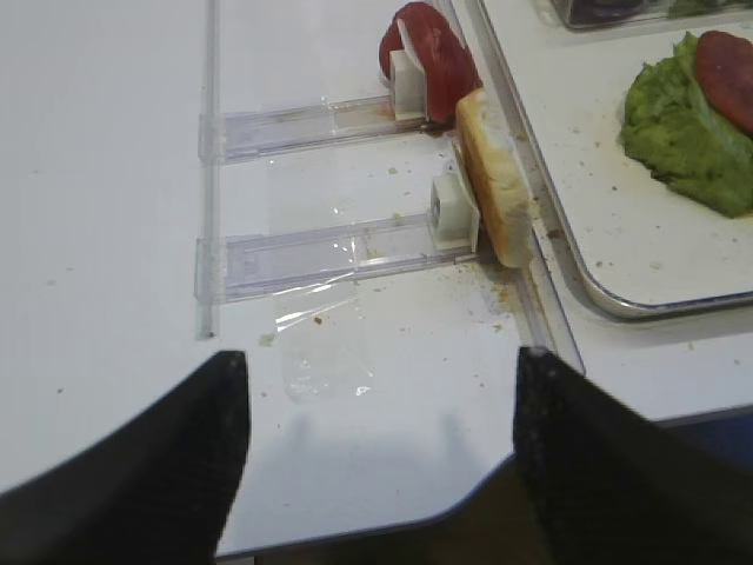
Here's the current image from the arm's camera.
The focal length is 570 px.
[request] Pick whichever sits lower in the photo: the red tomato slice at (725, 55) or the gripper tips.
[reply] the gripper tips
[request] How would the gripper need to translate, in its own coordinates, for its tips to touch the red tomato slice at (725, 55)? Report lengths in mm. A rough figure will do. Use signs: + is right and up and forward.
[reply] 187, 56, 223
